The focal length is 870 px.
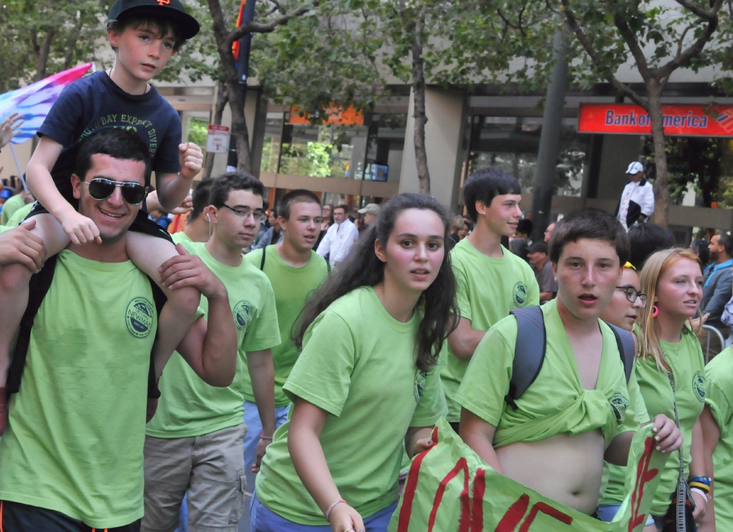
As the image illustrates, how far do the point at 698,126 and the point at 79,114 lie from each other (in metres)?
14.6

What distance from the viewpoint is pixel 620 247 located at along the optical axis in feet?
11.4

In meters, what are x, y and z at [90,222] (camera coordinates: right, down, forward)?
(-0.90, -0.14, 2.81)

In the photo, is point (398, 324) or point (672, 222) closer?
point (398, 324)

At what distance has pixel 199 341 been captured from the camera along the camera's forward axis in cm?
331

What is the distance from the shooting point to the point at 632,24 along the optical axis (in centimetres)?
1111

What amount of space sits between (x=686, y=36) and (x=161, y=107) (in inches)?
585

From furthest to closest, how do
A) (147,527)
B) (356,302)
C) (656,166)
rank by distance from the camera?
(656,166) > (147,527) > (356,302)

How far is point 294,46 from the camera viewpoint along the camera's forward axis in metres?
13.8

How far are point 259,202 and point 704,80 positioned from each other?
12.5 m

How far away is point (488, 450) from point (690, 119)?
14.4m

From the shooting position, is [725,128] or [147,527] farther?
[725,128]

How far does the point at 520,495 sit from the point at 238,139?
41.0 feet

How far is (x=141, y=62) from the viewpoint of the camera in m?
3.39

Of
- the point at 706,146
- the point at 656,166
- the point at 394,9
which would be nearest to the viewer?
the point at 656,166

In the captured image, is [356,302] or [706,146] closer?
[356,302]

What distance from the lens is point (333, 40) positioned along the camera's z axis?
49.3ft

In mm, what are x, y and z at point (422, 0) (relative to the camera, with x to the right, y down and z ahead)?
(789, -3746, 12240)

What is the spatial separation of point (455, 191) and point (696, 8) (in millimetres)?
9574

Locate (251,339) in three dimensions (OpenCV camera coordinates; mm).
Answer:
(-643, 415, 4863)

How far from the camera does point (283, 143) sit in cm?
2537

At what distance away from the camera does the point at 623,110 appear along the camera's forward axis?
16579 millimetres

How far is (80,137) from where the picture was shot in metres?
3.32
